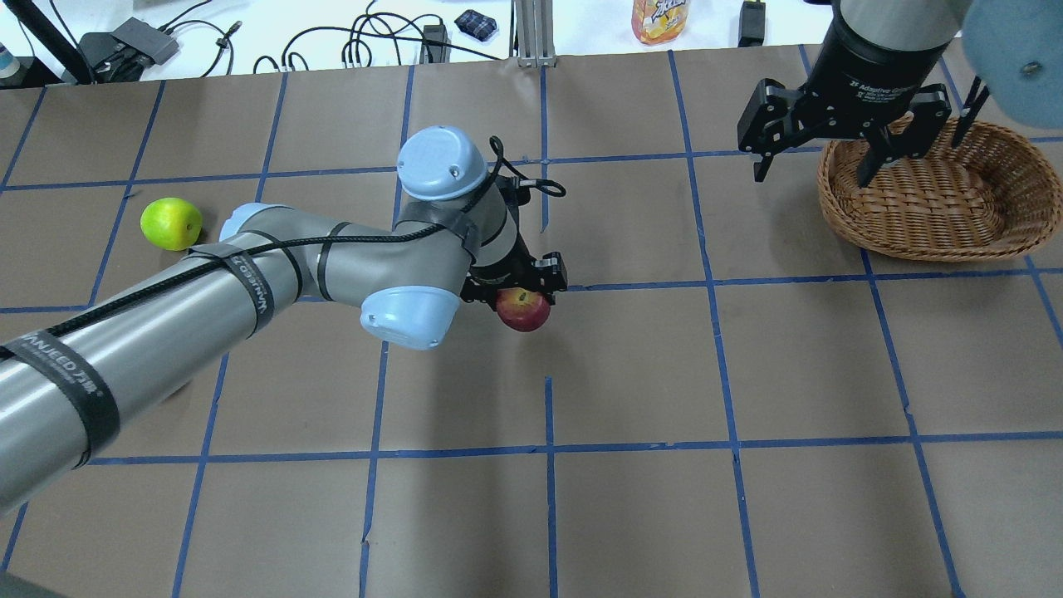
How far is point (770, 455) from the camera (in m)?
0.768
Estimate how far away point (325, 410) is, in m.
0.827
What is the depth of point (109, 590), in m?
0.743
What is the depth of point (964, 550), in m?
0.714
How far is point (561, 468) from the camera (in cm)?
77.3
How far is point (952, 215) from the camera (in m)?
0.875
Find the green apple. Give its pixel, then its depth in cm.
(173, 223), 89.5 cm
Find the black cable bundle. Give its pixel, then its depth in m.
(428, 30), 1.213 m
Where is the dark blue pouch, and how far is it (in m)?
(481, 26), 1.204 m
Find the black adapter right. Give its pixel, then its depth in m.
(751, 16), 1.176 m
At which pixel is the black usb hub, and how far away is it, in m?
(123, 54), 1.228 m
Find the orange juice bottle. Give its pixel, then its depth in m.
(654, 22), 1.135 m
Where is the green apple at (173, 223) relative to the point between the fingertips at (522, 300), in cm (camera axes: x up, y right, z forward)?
11.8, -54.1, 9.6
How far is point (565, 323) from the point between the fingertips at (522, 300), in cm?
9.4
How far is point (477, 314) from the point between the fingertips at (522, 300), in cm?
10.1
